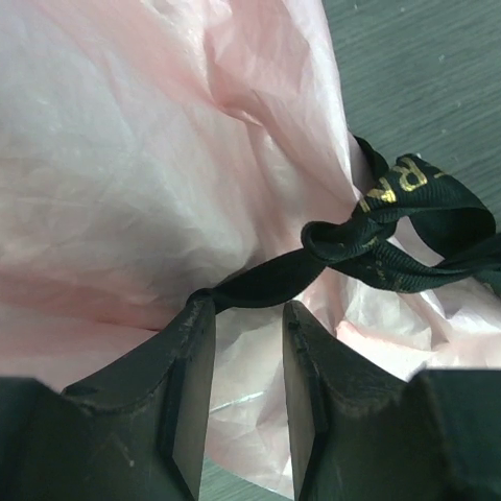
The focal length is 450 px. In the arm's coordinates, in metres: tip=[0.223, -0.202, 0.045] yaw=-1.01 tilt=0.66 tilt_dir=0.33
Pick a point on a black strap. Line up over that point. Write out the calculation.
Black strap: at (359, 251)
Spot straight below the gripper: (246, 307)
Gap right in the image ≈ 0.023 m
Gap up in the image ≈ 0.027 m
Image right, in the arm's axes = (cos(yaw), sin(yaw)) = (cos(-1.01), sin(-1.01)) = (0.532, -0.847)
Image up, in the arm's axes = (-sin(yaw), cos(yaw)) = (0.847, 0.532)
Move = gap right · image right + gap up · image up = 0.023 · (0.532, -0.847) + 0.027 · (0.847, 0.532) = (0.035, -0.005) m
New position = tip + move = (0.223, -0.202) + (0.035, -0.005) = (0.258, -0.207) m
Length of the move = √(0.035² + (-0.005)²) = 0.035 m
Lined up already (within 0.02 m)? 0.035 ≥ 0.02, so no
